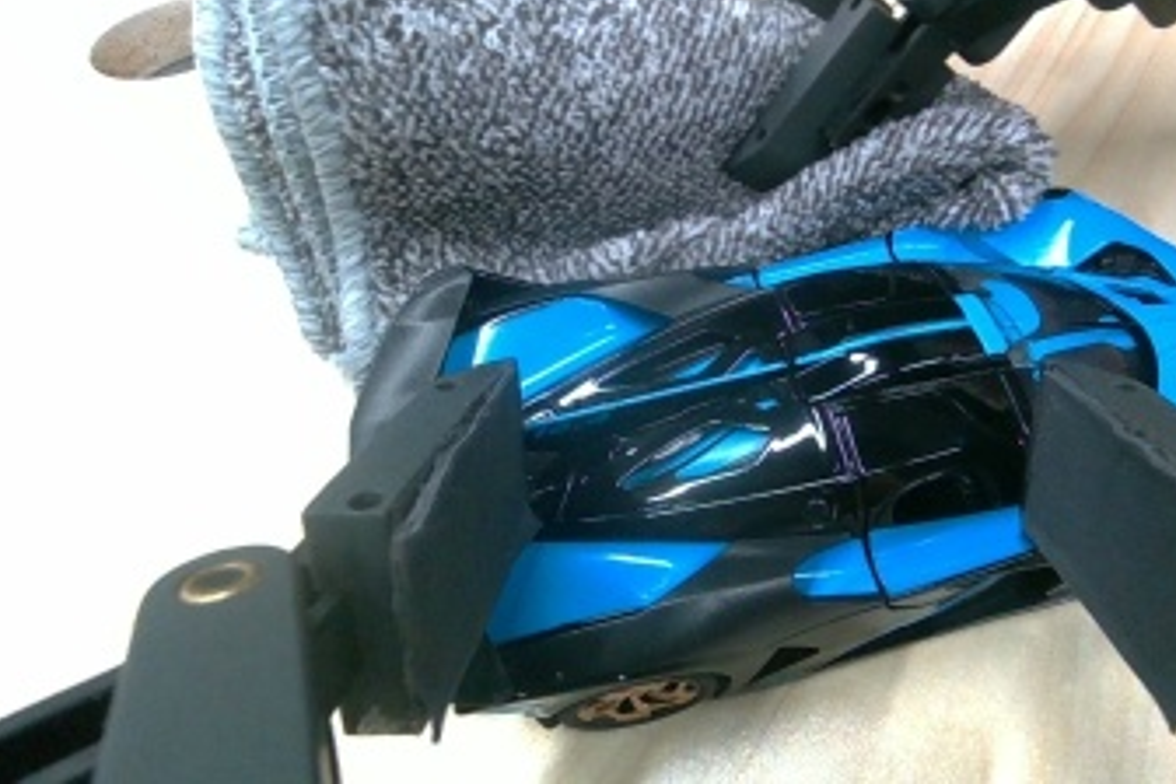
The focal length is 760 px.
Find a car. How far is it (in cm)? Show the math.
Location: (778, 407)
Edge pixels: (816, 254), (868, 650)
Apparent size = sqrt((868 - 816)**2 + (650 - 254)**2) = 399 px
Actual size ~ 6.3 cm
Depth = focal length * actual size / apparent size = 760 * 6.3 / 399 = 12.0 cm
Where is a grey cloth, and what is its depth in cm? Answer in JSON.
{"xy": [484, 99], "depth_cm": 12.4}
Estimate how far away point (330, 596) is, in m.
0.064
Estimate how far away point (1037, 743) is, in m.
0.108
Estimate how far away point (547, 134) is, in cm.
12.8
